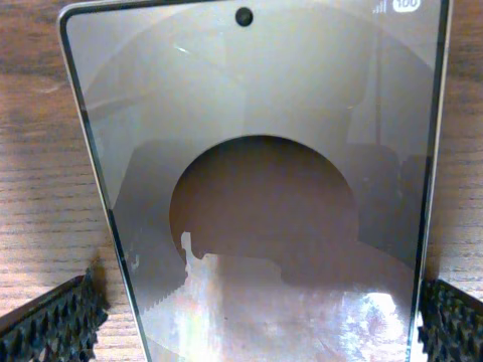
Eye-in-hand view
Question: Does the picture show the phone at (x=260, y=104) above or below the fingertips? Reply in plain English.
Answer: The phone at (x=260, y=104) appears above the fingertips in the picture.

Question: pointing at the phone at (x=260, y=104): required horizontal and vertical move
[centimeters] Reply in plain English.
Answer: That's 0 centimeters left and 6 centimeters up.

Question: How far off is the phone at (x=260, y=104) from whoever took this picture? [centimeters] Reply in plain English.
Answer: Its depth is about 7 centimeters.

